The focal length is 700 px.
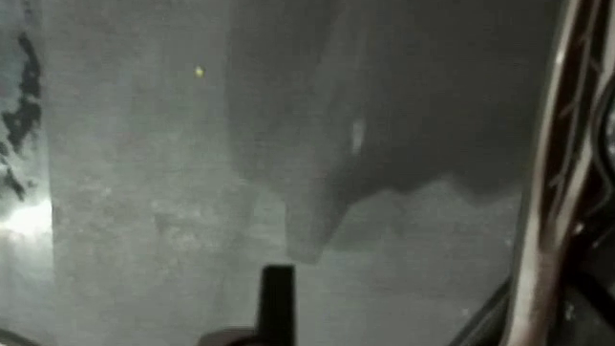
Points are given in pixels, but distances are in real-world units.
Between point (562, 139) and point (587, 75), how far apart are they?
1.4cm

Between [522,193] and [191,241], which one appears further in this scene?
[191,241]

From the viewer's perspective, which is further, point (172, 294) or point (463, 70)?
point (172, 294)

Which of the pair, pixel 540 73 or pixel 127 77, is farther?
pixel 127 77

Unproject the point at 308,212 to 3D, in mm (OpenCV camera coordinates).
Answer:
(0, 10, 179)

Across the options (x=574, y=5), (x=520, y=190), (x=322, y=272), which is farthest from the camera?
(x=322, y=272)

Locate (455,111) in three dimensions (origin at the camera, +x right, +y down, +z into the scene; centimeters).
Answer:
(3.3, -1.4, 16.0)

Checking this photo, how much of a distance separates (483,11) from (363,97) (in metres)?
0.032

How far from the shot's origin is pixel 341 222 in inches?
6.99

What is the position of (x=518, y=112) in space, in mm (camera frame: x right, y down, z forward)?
(46, -13, 157)

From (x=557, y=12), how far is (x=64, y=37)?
113 millimetres

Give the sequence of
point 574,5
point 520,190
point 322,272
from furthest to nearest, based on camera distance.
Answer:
point 322,272, point 520,190, point 574,5

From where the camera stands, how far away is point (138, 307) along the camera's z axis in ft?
0.670

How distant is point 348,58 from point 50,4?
7.3 cm

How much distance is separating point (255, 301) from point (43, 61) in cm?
8.3

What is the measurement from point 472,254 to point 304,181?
46 mm

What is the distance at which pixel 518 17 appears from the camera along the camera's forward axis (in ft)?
0.489

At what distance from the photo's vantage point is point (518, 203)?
165 millimetres

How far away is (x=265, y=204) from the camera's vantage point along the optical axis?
0.592ft

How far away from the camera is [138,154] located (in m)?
0.182

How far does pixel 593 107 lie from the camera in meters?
0.149

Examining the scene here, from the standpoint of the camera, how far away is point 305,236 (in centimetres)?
18.2

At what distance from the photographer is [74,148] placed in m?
0.186
